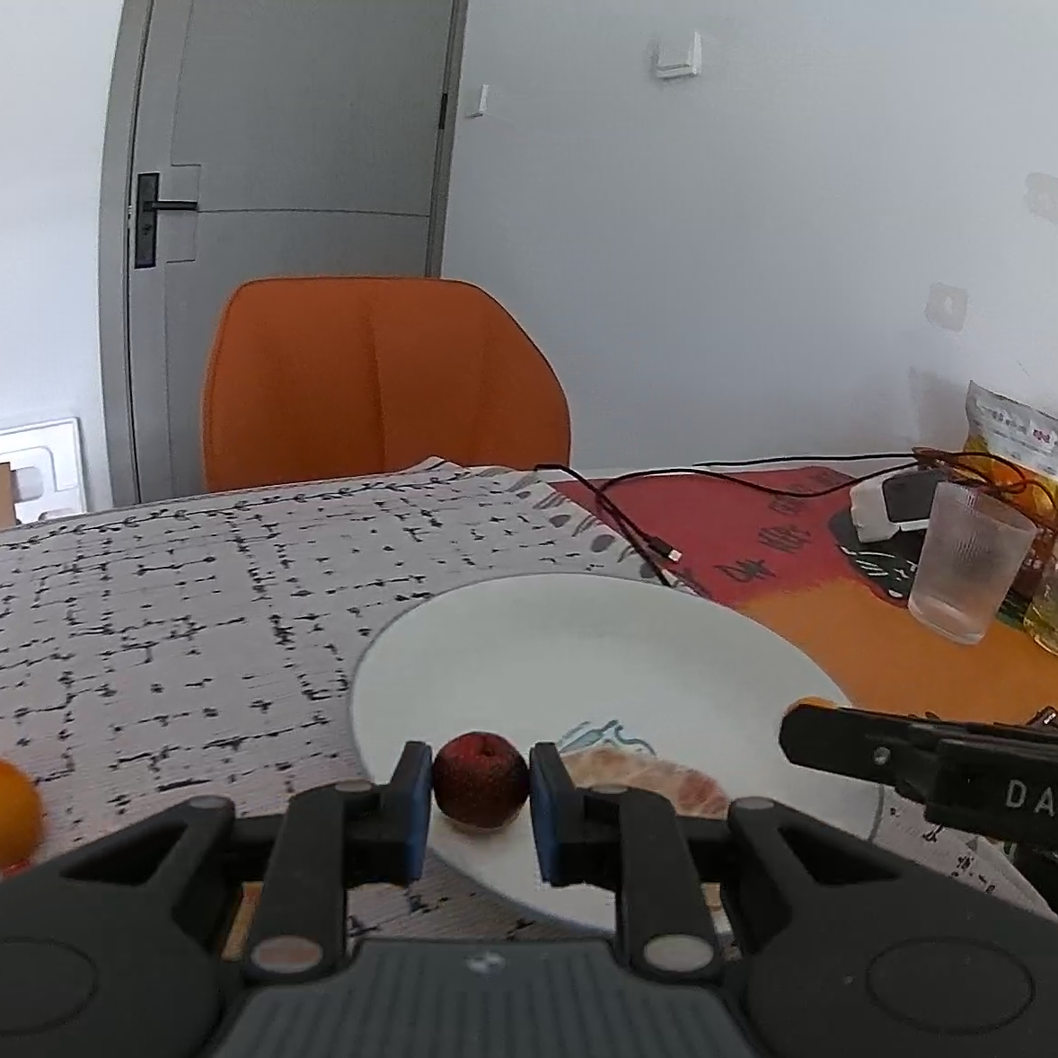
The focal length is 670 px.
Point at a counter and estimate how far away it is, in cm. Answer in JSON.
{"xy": [87, 612], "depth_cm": 31.8}
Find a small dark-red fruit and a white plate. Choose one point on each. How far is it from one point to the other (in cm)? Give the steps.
Small dark-red fruit: pixel (480, 778), depth ~ 13.3 cm
White plate: pixel (581, 648), depth ~ 31.4 cm
Offset across the image ~ 4.8 cm
Depth offset = 31.4 - 13.3 = 18.1 cm
Total distance = sqrt(offset across the image**2 + depth offset**2) = sqrt(4.8**2 + 18.1**2) = 18.7 cm
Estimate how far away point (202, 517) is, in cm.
44.2
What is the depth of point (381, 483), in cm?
51.8
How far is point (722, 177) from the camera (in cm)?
83.1
